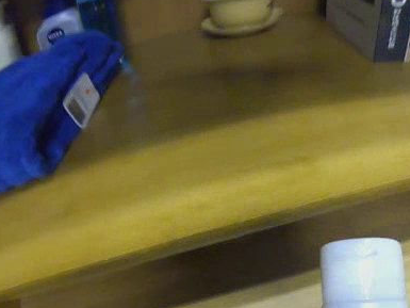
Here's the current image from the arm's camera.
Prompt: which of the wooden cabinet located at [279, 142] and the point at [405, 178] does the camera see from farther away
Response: The wooden cabinet located at [279, 142]

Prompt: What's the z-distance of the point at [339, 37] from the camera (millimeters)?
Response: 343 millimeters

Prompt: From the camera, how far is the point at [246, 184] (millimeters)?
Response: 190 millimeters

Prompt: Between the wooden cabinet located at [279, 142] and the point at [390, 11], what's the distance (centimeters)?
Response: 16.4 centimeters

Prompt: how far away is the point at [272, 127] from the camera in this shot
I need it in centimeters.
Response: 22.8 centimeters

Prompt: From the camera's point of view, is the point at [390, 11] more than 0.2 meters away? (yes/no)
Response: Yes

